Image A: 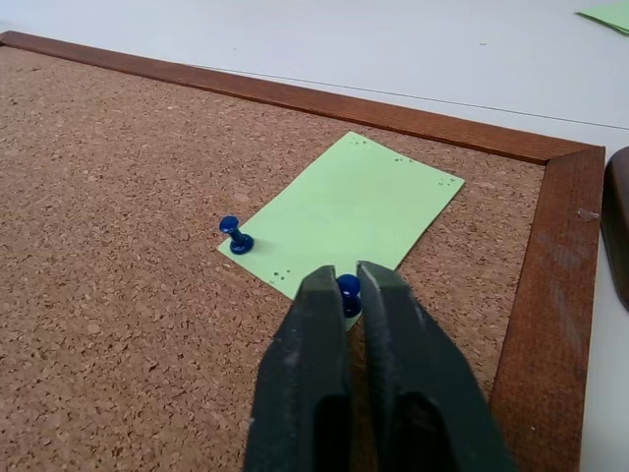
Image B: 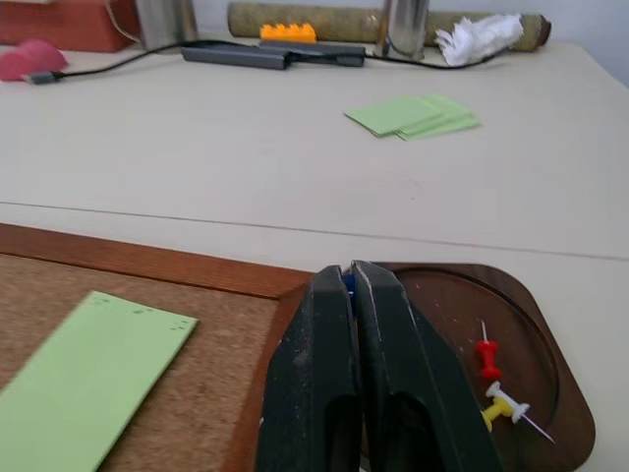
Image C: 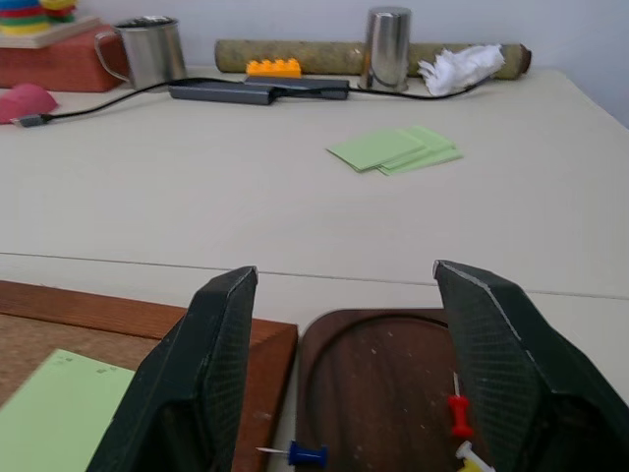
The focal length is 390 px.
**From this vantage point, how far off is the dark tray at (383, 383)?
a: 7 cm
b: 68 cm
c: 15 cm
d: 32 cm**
c

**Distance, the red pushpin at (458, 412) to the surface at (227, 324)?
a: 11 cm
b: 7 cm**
a

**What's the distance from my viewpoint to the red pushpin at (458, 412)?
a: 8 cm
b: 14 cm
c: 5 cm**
b

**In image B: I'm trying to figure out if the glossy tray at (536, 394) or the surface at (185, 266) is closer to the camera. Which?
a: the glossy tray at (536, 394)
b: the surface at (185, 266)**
a

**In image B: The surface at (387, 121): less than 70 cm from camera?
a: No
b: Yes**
b

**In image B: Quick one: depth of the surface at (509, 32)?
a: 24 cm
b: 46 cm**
b

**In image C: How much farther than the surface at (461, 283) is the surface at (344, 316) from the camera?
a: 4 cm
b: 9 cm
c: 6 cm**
b

